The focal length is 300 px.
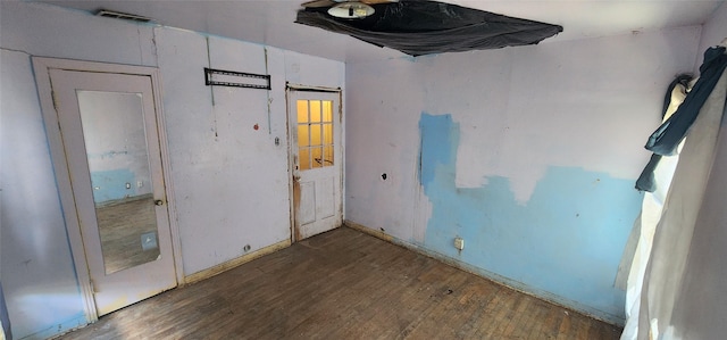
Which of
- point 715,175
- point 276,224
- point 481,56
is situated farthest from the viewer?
point 276,224

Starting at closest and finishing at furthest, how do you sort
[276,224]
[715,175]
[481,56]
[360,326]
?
[715,175] → [360,326] → [481,56] → [276,224]

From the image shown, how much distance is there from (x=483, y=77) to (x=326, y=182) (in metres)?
2.32

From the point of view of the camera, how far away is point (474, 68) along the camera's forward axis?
9.70 ft

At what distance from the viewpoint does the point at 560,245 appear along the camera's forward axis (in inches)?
106

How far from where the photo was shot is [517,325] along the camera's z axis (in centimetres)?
246

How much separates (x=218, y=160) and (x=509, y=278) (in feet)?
10.2

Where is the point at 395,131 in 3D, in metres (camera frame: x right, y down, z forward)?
(0.40, -0.47, 3.69)

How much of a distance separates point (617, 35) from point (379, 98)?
226 centimetres

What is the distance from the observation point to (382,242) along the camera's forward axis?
13.0 ft

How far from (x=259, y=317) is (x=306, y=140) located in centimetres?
207

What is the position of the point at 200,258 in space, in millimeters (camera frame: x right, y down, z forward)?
(-1630, 886, 3025)

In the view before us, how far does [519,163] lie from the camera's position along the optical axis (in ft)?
9.20

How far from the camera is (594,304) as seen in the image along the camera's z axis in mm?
2555

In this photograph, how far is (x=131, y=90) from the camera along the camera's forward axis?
242 cm

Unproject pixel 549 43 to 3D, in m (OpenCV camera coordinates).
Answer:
(1.54, -1.05, 2.52)

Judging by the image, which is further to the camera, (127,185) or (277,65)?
(277,65)

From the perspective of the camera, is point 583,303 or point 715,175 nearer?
point 715,175

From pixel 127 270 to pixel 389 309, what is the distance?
225 centimetres

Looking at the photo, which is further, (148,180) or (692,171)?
(148,180)

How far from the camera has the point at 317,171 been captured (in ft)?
13.1

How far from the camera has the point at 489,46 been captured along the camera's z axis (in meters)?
2.62

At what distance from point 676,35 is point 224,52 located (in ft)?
11.7
